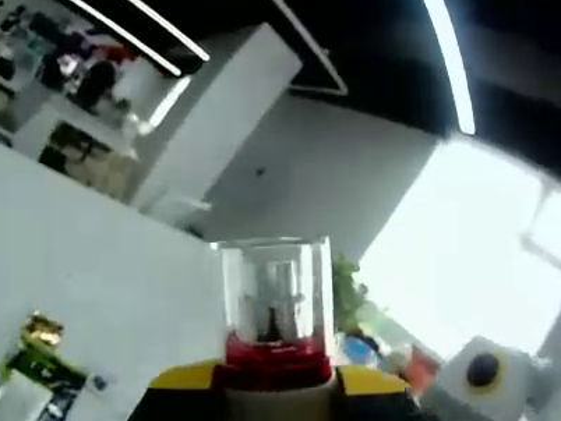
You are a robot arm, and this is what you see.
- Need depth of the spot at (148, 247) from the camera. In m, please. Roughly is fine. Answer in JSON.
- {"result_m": 0.9}
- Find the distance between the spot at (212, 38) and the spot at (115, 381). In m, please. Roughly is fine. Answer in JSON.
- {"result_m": 3.9}
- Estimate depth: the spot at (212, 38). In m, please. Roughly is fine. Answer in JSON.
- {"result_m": 3.3}
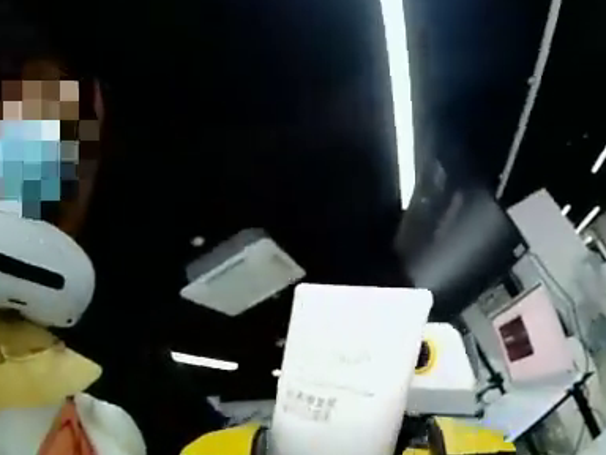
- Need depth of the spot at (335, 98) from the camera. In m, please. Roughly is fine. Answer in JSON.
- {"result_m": 2.3}
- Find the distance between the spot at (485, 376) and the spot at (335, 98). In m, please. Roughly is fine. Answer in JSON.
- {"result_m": 2.0}
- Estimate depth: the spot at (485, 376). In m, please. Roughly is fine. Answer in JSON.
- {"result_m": 1.3}
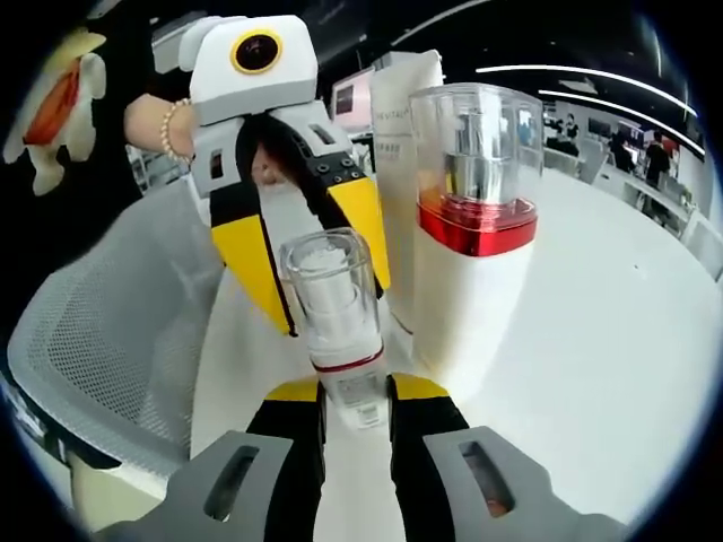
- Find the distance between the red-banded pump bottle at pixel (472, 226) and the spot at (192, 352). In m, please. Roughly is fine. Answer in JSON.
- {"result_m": 0.3}
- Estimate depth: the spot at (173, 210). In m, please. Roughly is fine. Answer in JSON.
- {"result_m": 0.3}
